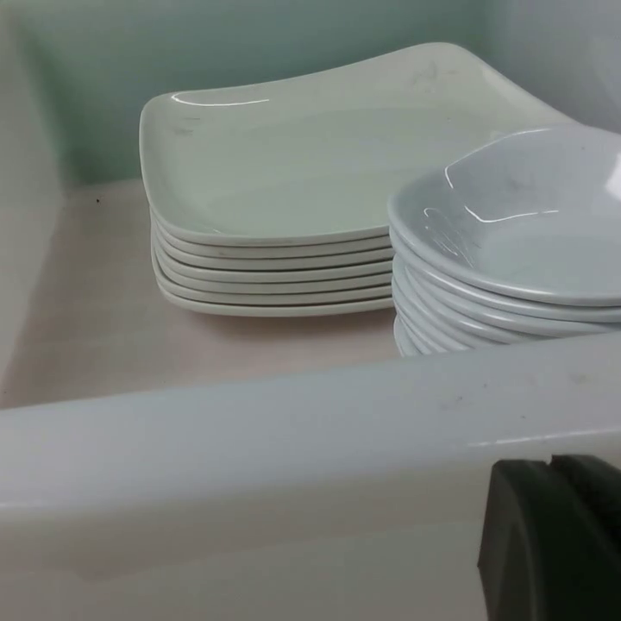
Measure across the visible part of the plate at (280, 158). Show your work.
True size ≈ 23.1 cm
Edge pixels: (146, 189), (555, 110)
Apparent size = √((555 - 146)² + (189 - 110)²) = 417 px
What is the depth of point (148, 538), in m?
0.13
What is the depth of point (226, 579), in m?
0.14
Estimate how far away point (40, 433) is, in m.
0.14
